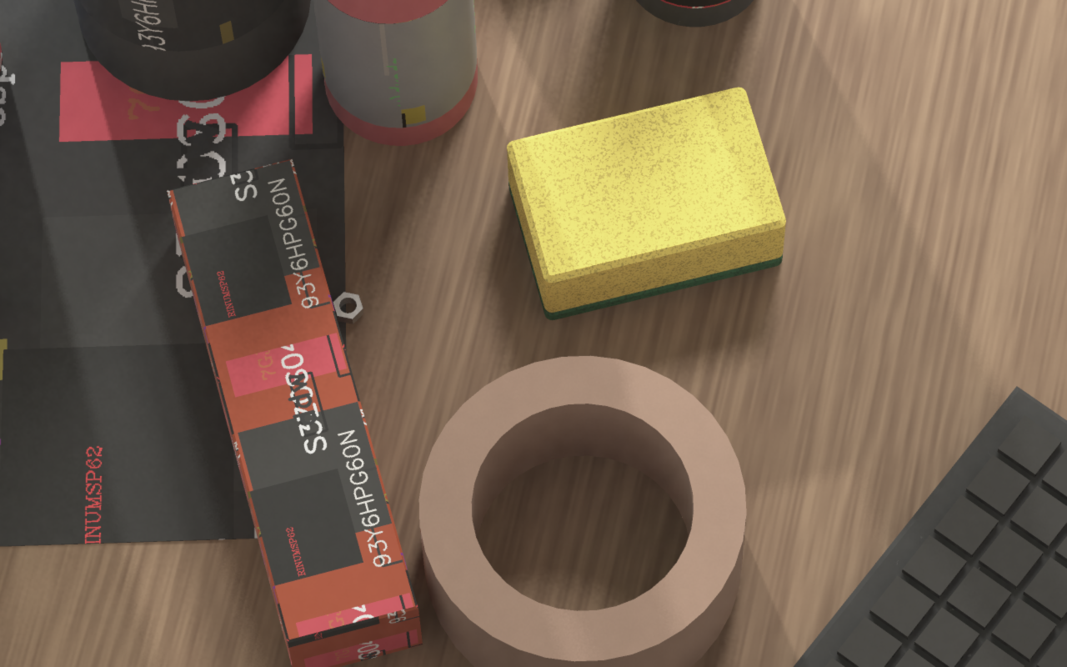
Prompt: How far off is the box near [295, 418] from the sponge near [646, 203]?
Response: Roughly 0.15 m

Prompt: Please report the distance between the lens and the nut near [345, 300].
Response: Roughly 1.51 m

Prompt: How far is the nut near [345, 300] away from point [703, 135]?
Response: Roughly 0.14 m

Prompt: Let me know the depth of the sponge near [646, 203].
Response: Roughly 1.48 m

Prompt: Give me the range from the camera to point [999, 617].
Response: Roughly 1.44 m

